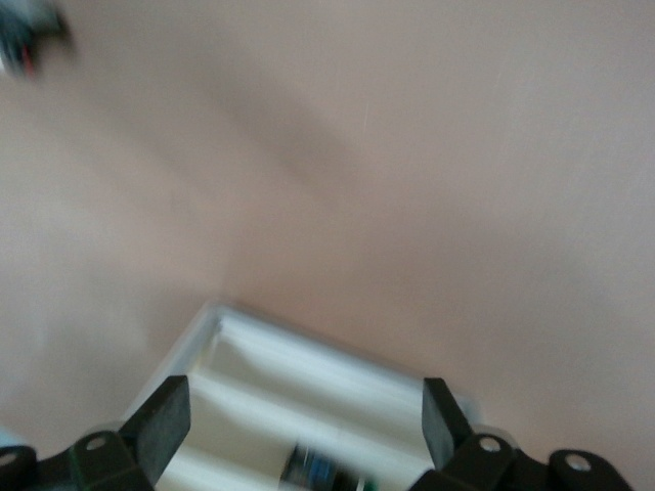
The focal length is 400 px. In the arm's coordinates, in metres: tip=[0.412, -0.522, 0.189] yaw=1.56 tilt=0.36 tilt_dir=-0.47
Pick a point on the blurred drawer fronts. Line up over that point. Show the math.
Blurred drawer fronts: at (308, 399)
Going straight down, the gripper lands at: (355, 233)
Gap right in the picture ~ -0.043 m
Gap up in the picture ~ -0.174 m
Picture right, in the arm's axes = (cos(yaw), sin(yaw)) = (cos(1.56), sin(1.56)) = (0.011, 1.000)
Picture up, in the arm's axes = (-sin(yaw), cos(yaw)) = (-1.000, 0.011)
Move = gap right * picture right + gap up * picture up = -0.043 * (0.011, 1.000) + (-0.174) * (-1.000, 0.011) = (0.174, -0.045) m
New position = tip + move = (0.412, -0.522) + (0.174, -0.045) = (0.586, -0.567) m
Distance to move = sqrt(0.174**2 + (-0.045)**2) = 0.180 m
Already lined up (within 0.02 m)? 0.180 >= 0.02, so no
